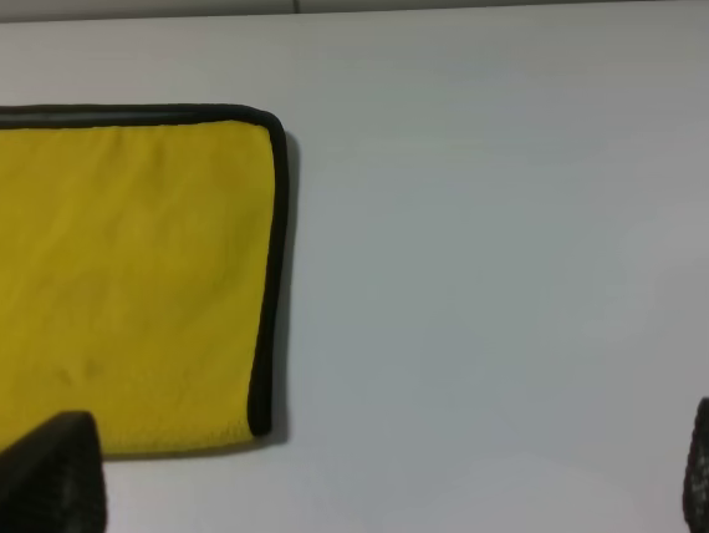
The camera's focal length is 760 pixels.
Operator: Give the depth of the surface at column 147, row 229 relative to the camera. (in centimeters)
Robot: ~50.8 cm
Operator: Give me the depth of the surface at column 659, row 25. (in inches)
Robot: ~25.2 in
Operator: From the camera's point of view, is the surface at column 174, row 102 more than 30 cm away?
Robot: yes
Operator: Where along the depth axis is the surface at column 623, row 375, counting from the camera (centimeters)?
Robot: ~42.5 cm
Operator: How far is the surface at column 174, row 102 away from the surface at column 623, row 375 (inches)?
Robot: ~15.3 in
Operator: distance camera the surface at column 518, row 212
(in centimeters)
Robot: ~51.0 cm
